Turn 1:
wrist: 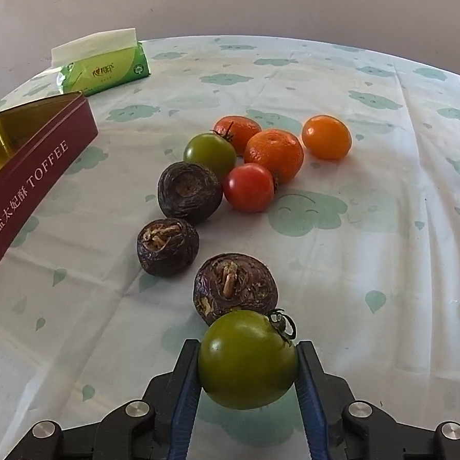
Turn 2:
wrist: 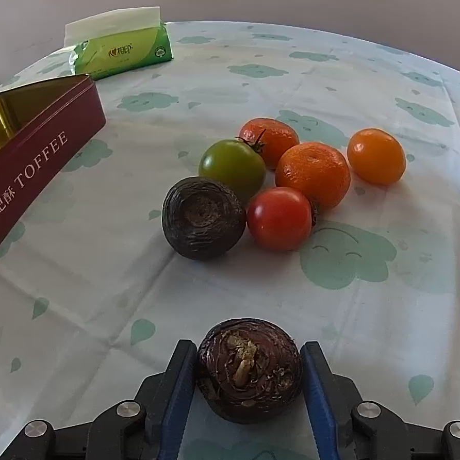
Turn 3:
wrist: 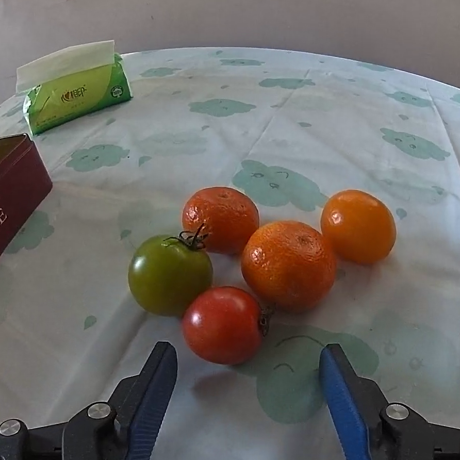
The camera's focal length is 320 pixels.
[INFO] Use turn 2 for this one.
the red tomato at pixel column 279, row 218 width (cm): 3.1
